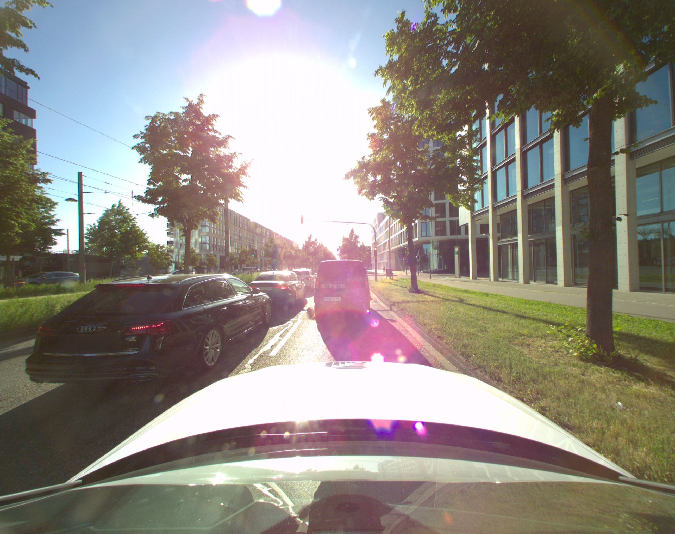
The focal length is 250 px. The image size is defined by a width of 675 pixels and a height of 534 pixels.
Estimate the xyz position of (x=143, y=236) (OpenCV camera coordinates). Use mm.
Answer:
(-19009, -2716, 24141)

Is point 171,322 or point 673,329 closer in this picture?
point 171,322

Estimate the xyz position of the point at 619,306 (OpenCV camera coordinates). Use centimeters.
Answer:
(979, 143, 890)

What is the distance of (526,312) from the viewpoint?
7.40 m

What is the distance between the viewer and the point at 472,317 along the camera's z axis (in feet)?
22.5

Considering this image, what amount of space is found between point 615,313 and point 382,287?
33.5 feet

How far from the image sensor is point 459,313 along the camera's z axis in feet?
25.2

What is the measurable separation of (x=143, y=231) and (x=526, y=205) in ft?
112

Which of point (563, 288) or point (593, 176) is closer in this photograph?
point (593, 176)

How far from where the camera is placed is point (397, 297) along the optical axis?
11.2 meters

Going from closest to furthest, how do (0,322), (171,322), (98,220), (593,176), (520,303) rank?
(171,322) → (593,176) → (0,322) → (520,303) → (98,220)

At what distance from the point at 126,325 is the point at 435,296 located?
35.5ft

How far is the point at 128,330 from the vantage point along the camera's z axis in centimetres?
297

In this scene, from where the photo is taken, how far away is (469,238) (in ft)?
95.3

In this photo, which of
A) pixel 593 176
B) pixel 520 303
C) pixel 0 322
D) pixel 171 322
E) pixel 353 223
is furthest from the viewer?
pixel 353 223

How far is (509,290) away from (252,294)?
1601cm

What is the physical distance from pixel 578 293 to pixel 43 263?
153ft

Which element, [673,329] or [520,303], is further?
[520,303]

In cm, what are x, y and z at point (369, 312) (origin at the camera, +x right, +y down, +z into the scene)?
(86, 148, 810)

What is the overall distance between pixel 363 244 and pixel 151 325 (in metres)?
67.7

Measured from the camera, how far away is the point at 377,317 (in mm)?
7653

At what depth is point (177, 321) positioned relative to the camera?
329 cm

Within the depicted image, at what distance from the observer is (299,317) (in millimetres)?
7802
